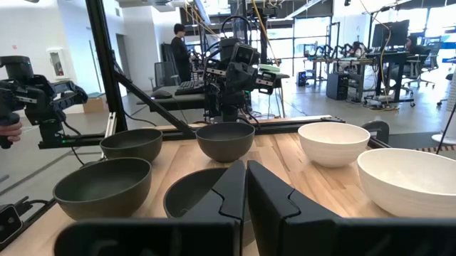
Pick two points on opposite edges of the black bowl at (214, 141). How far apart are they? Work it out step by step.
Real span ≈ 13.1 cm
Edges: (198, 142), (252, 142)
Span in pixels = 252 − 198 = 54 px
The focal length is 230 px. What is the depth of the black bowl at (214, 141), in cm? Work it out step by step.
Distance from the camera = focal length × real span ÷ span in pixels = 230 × 13.1 ÷ 54 = 55.8 cm
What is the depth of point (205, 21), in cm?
488.5
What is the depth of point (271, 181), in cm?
8.2
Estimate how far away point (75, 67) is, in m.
4.712
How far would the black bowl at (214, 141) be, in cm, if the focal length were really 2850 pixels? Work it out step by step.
Distance from the camera = focal length × real span ÷ span in pixels = 2850 × 13.1 ÷ 54 = 691.4 cm
